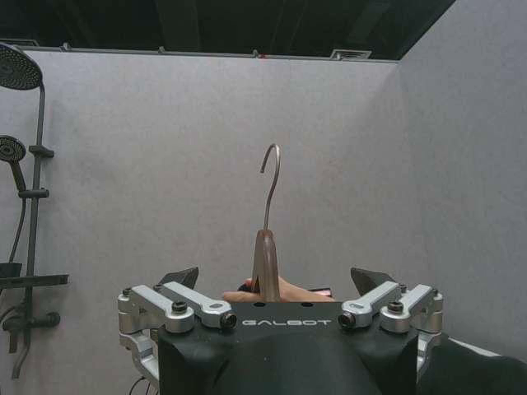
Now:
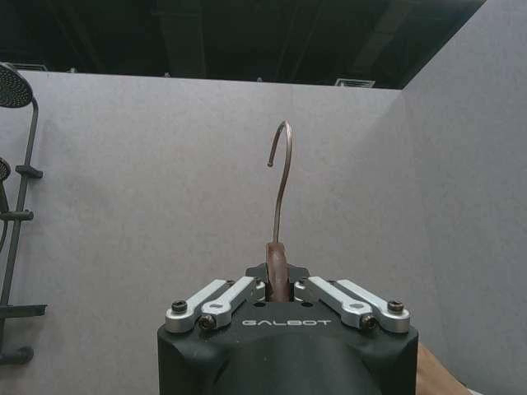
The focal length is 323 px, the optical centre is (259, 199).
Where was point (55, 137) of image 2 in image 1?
[63, 117]
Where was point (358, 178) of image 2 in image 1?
[354, 151]
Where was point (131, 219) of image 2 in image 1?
[140, 194]
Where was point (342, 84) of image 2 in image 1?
[338, 55]
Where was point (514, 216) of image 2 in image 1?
[497, 184]
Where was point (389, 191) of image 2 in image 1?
[383, 163]
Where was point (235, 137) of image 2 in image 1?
[236, 114]
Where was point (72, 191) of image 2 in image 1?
[83, 169]
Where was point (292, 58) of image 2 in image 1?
[289, 28]
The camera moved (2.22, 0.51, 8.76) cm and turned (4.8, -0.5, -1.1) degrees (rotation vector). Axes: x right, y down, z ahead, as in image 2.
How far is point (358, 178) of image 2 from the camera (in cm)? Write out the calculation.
Same point in image 1: (354, 151)
Lens distortion: small
With the camera's turn undone = (354, 151) rotated by (-4.8, 0.5, 1.1) degrees = (357, 180)
Shift in y = 180 - 178 = 2 px, too small to triangulate
Estimated depth ≈ 160.2 cm
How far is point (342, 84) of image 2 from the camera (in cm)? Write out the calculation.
Same point in image 1: (338, 55)
Lens distortion: small
With the camera's turn undone = (338, 55) rotated by (-4.8, 0.5, 1.1) degrees = (341, 88)
Shift in y = 88 - 84 = 4 px, too small to triangulate
Estimated depth ≈ 398.1 cm
